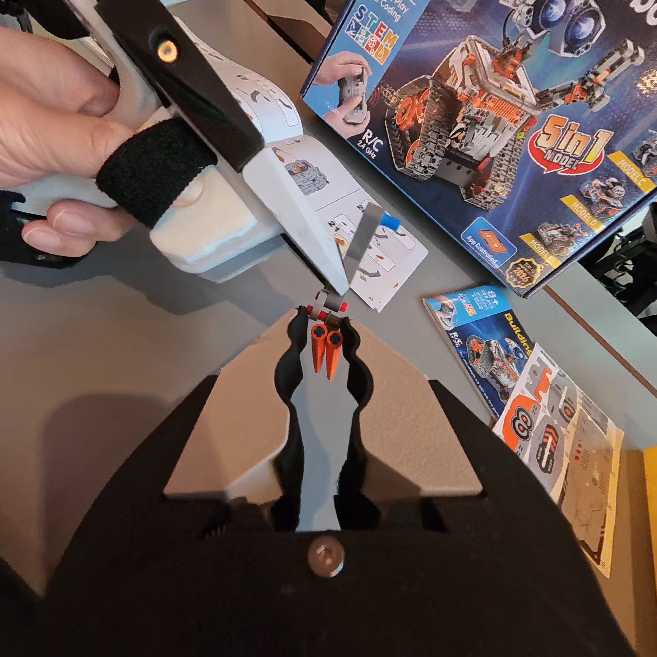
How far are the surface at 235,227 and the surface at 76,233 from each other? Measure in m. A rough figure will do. ~0.08 meters
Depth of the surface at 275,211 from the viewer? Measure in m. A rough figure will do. ~0.12 meters
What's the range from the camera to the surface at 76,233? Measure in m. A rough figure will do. ~0.14 meters
